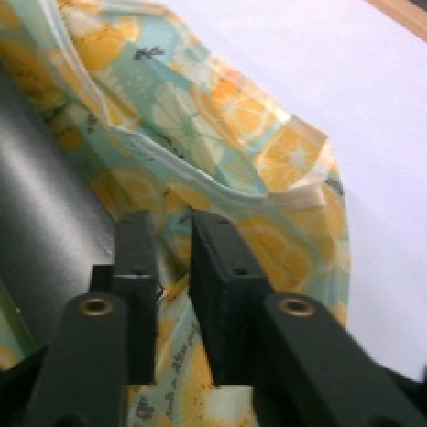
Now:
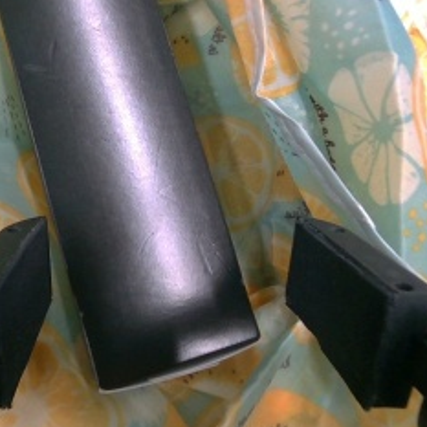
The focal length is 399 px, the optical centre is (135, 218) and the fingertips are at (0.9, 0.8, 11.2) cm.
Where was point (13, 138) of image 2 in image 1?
out of view
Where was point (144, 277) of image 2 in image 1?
[61, 270]
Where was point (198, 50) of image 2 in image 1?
[80, 133]
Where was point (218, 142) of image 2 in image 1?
[112, 187]
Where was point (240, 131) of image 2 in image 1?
[126, 175]
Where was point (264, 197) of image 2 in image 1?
[160, 214]
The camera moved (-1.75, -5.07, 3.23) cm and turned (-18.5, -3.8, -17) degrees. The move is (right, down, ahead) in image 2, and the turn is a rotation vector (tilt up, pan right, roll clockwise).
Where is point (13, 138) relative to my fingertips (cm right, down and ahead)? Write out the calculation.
Match in image 1: out of view, so can't triangulate
Depth by eye ≈ 13.7 cm
Right of the camera = (x - centre x) · depth / focal length = (13 - 135) · 13.7 / 399 = -4.2 cm
Down from the camera = (y - centre y) · depth / focal length = (138 - 218) · 13.7 / 399 = -2.7 cm
From the fingertips = (right, down, depth) - fingertips = (-4.2, -2.7, 13.7) - (0.9, 0.8, 11.2) = (-5.1, -3.5, 2.5) cm
Would the fingertips close on that exact spot? no
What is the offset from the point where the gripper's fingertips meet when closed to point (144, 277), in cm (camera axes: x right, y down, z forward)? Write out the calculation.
Match in image 1: (61, 270)
Lens distortion: small
Corrected for the turn = (61, 270) rotated by (18.5, 3.8, 17) degrees = (94, 121)
Disparity in y = 121 - 277 = -156 px
Pixels from centre = 121 - 218 = -97 px
Depth = (focal length · move down - pixels from centre · move ahead) / disparity = (399 · (-5.07) - (-97) · 3.23) / (-156) = (-2022.93 - (-313.31)) / (-156) = -1709.62 / (-156) = 11.0 cm
Right of the camera = (x - centre x) · depth / focal length = (144 - 135) · 11.0 / 399 = 0.2 cm
Down from the camera = (y - centre y) · depth / focal length = (277 - 218) · 11.0 / 399 = 1.6 cm
From the fingertips = (right, down, depth) - fingertips = (0.2, 1.6, 11.0) - (0.9, 0.8, 11.2) = (-0.7, 0.8, -0.2) cm
Would the fingertips close on that exact spot? yes
